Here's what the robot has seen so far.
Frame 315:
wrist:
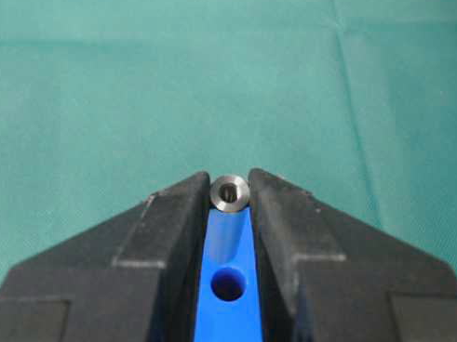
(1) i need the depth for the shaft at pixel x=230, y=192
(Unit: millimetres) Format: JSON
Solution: {"value_mm": 161}
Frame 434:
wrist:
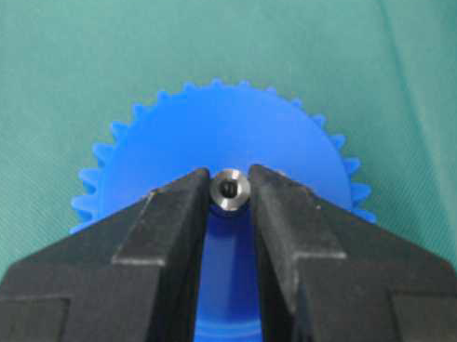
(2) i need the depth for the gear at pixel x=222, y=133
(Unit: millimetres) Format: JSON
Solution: {"value_mm": 171}
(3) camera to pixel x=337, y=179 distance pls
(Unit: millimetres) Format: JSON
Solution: {"value_mm": 171}
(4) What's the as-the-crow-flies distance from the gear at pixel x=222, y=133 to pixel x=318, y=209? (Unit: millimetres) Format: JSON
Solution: {"value_mm": 65}
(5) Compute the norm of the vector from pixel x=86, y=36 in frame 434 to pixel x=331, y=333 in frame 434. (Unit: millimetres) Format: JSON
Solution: {"value_mm": 164}
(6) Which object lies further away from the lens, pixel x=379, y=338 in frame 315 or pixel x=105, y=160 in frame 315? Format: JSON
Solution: {"value": "pixel x=105, y=160 in frame 315"}
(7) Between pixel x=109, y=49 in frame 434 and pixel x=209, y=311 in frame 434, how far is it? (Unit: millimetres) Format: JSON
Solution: {"value_mm": 99}
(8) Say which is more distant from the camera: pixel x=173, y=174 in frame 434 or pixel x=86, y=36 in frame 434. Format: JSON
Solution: {"value": "pixel x=86, y=36 in frame 434"}
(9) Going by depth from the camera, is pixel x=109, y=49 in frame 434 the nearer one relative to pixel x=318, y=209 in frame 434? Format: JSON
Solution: {"value": false}
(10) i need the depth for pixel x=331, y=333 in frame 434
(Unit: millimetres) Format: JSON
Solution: {"value_mm": 74}
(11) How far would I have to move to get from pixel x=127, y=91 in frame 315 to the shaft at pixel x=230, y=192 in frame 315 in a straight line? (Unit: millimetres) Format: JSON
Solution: {"value_mm": 135}
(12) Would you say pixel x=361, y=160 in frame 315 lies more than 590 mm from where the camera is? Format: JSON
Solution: {"value": false}
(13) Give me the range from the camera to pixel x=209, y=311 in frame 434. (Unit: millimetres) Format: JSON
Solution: {"value_mm": 161}
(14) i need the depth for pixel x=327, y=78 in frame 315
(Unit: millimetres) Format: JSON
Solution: {"value_mm": 288}
